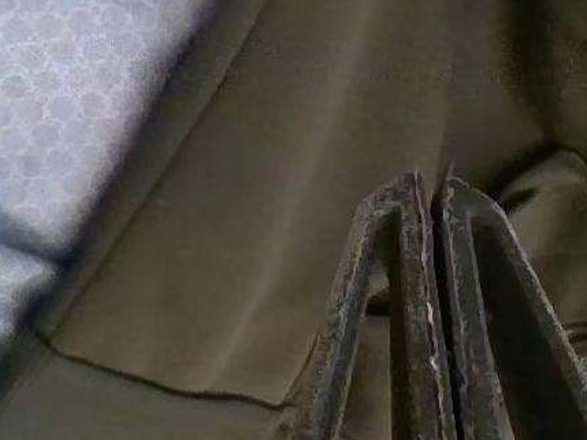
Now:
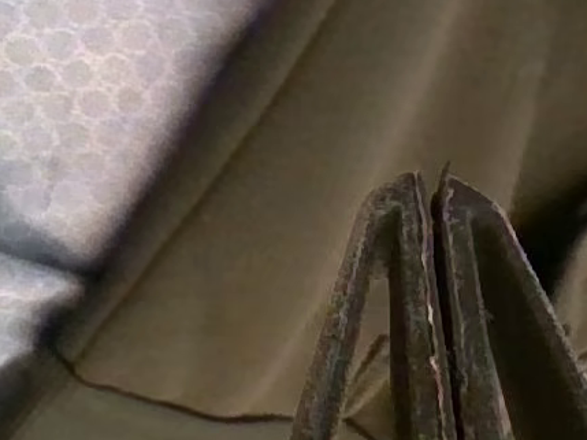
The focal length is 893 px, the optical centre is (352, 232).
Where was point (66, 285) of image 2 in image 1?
[42, 270]
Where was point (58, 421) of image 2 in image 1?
[37, 392]
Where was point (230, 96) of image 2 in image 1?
[177, 97]
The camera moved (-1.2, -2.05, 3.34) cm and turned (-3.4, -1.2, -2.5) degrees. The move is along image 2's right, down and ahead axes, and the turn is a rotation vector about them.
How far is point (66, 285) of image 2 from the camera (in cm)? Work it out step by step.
In image 1: (42, 270)
Lens distortion: small
Corrected for the turn = (42, 270) rotated by (3.4, 1.2, 2.5) degrees = (63, 204)
Parallax in y = 204 - 285 = -81 px
Pixels from centre = 204 - 232 = -28 px
Depth = (focal length * move down - pixels from centre * move ahead) / parallax = (893 * (-2.05) - (-28) * 3.34) / (-81) = (-1830.65 - (-93.52)) / (-81) = -1737.13 / (-81) = 21.4 cm
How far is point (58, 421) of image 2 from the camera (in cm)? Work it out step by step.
In image 1: (37, 392)
Lens distortion: small
Corrected for the turn = (37, 392) rotated by (3.4, 1.2, 2.5) degrees = (55, 324)
Parallax in y = 324 - 421 = -97 px
Pixels from centre = 324 - 232 = 92 px
Depth = (focal length * move down - pixels from centre * move ahead) / parallax = (893 * (-2.05) - 92 * 3.34) / (-97) = (-1830.65 - 307.28) / (-97) = -2137.93 / (-97) = 22.0 cm
